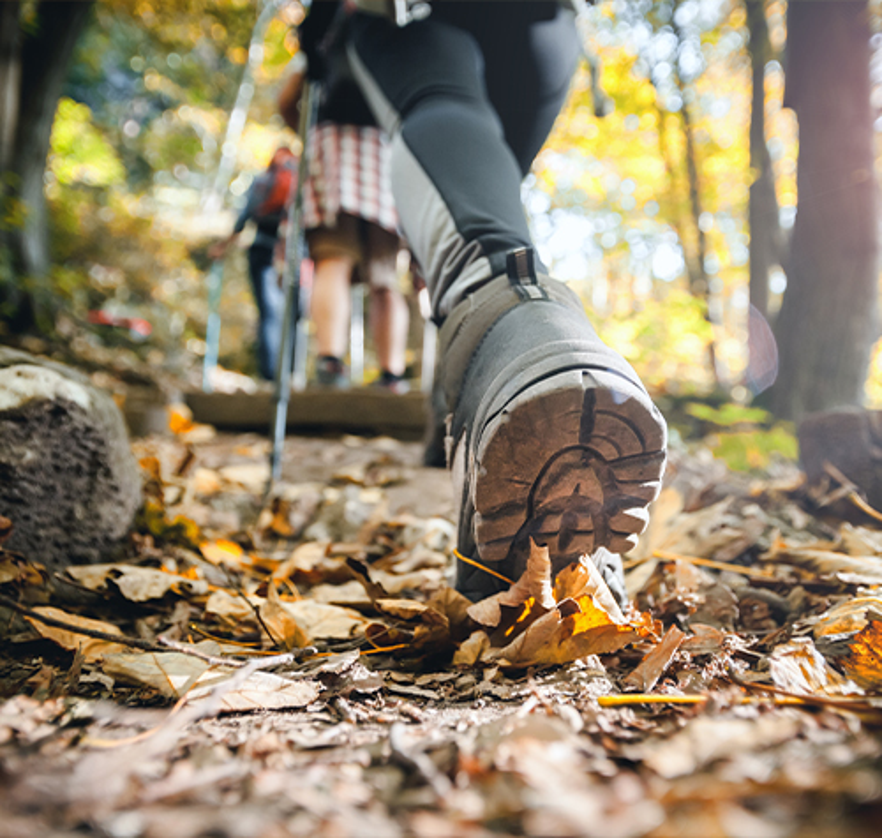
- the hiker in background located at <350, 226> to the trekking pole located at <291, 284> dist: 0.60 m
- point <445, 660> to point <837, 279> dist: 3.60 m
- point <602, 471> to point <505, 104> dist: 1.02 m
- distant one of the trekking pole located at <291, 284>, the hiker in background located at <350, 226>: the hiker in background
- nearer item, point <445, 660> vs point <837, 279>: point <445, 660>
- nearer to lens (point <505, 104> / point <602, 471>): point <602, 471>
